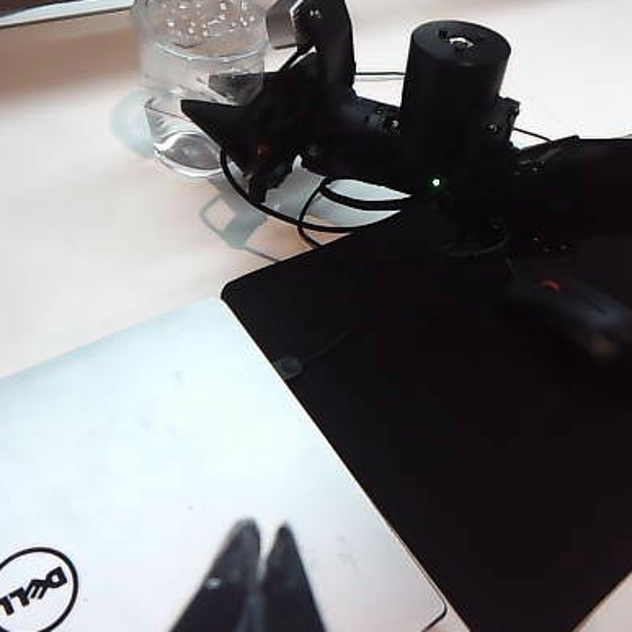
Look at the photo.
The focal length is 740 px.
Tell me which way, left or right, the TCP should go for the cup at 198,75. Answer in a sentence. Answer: In this image, the cup at 198,75 sits on the gripper's left.
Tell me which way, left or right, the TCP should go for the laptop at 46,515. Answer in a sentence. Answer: In this image, the laptop at 46,515 sits on the gripper's left.
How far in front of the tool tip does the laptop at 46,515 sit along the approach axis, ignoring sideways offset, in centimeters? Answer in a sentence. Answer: Measured along the approach axis, the fingertips are short of the laptop at 46,515 by 19.0 cm.
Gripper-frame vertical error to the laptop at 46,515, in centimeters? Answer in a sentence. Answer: For the arm to point straight at the laptop at 46,515, its up/down shift in gripper coordinates is 20.7 cm down.
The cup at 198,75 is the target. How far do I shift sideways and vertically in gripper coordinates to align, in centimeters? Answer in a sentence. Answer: Aligning the claw with the cup at 198,75 in the tool frame takes 8.7 cm left and 5.5 cm down.
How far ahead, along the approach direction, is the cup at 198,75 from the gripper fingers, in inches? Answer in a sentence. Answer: Along where the gripper points, the separation between its tips and the cup at 198,75 is 16.6 in.
